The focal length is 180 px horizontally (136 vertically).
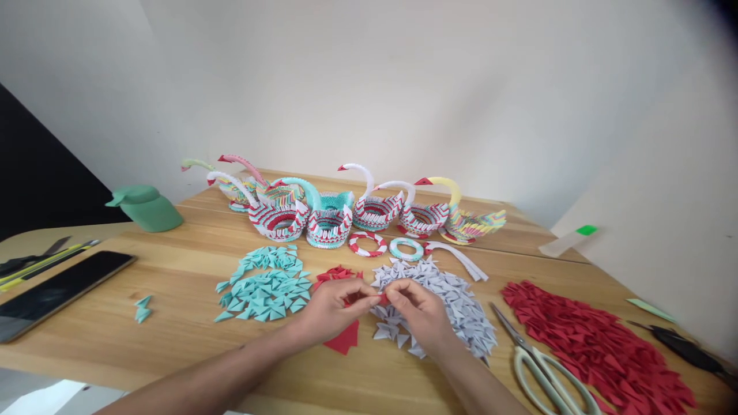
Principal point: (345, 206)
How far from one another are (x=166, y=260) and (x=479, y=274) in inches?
26.67

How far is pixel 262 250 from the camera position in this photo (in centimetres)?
40.5

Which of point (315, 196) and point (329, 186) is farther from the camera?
point (329, 186)

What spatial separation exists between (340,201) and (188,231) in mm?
410

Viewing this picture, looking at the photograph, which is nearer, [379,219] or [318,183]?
[379,219]

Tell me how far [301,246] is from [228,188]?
306 mm

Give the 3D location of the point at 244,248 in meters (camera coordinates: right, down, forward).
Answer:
(-0.234, 0.130, 0.421)

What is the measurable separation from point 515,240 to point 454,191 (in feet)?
1.054

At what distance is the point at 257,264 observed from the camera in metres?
0.374

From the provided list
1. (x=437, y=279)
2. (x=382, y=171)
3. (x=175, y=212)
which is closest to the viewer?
(x=437, y=279)

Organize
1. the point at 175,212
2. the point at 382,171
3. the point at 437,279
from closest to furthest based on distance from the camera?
the point at 437,279
the point at 175,212
the point at 382,171

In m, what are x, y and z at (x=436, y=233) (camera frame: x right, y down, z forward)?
(0.275, 0.107, 0.543)

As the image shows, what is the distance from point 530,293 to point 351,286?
422 mm

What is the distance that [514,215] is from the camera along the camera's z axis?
2.375ft

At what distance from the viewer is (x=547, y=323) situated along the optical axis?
1.045 ft

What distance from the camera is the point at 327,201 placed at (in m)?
0.560

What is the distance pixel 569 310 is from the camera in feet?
1.128

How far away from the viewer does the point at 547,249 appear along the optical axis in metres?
0.527

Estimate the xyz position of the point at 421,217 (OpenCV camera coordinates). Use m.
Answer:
(0.230, 0.041, 0.544)

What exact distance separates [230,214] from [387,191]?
1.764 ft

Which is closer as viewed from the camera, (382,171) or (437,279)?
(437,279)

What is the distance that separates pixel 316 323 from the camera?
21.4 centimetres

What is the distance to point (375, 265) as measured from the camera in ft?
1.348
